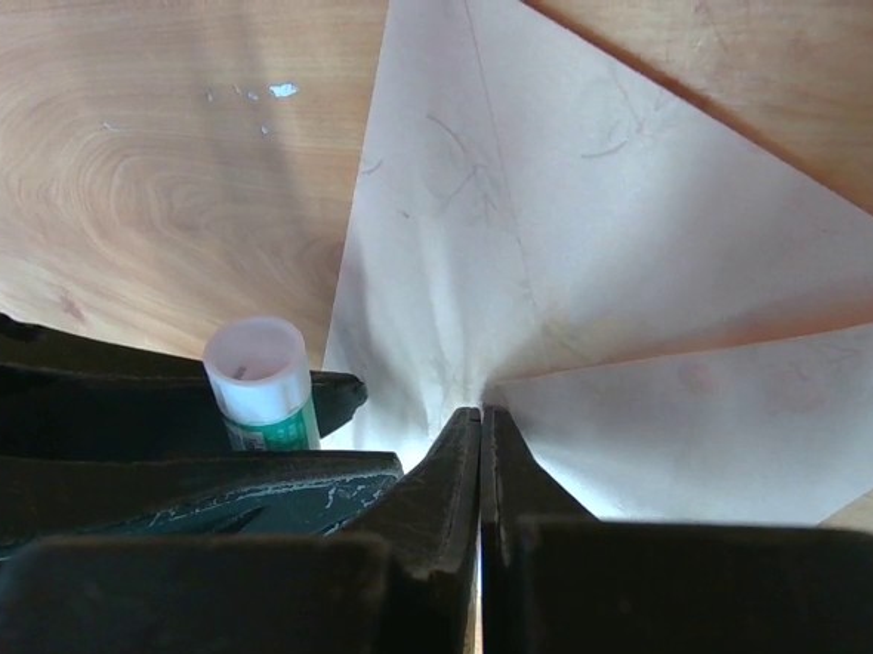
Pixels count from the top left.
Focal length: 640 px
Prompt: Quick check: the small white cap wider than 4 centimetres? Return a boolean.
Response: false

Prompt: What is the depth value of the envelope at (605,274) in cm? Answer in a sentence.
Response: The camera is separated from the envelope at (605,274) by 11.4 centimetres.

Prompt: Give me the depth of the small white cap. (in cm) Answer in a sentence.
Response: The range from the camera to the small white cap is 12.7 centimetres.

